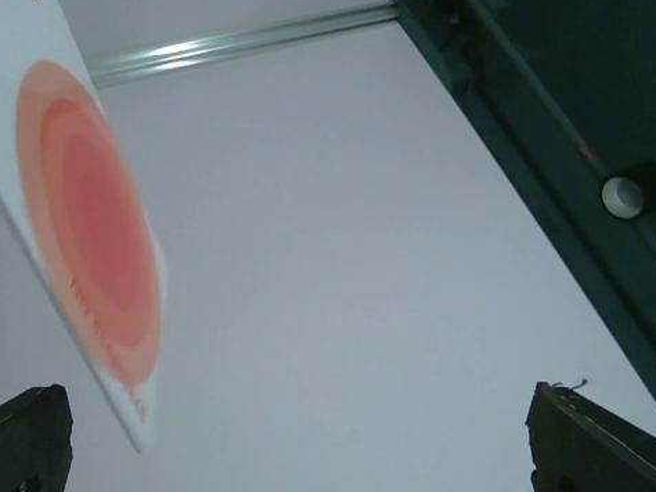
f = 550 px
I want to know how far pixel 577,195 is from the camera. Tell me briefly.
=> The distance from the camera to pixel 577,195 is 1894 mm.
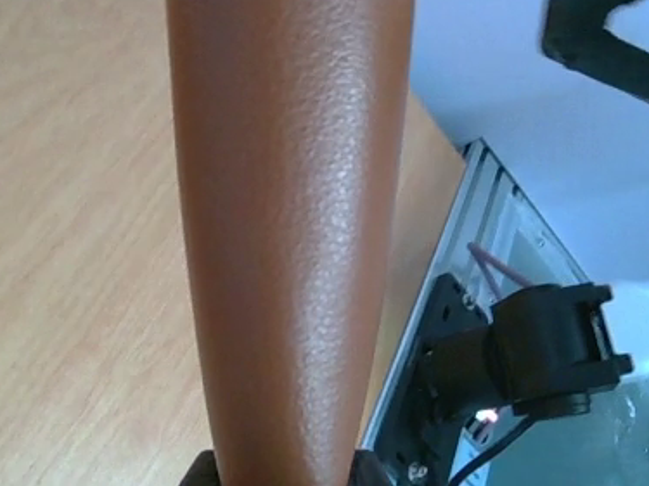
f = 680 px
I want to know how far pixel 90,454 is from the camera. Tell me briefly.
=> The distance from the camera to pixel 90,454 is 336 mm.
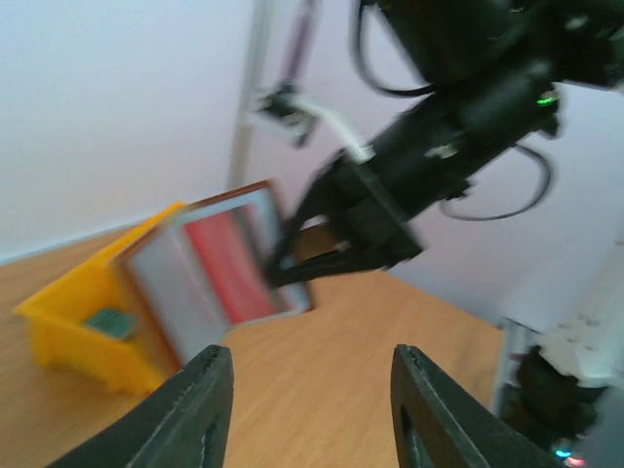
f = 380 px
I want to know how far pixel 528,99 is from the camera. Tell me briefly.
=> The distance from the camera to pixel 528,99 is 196 mm.
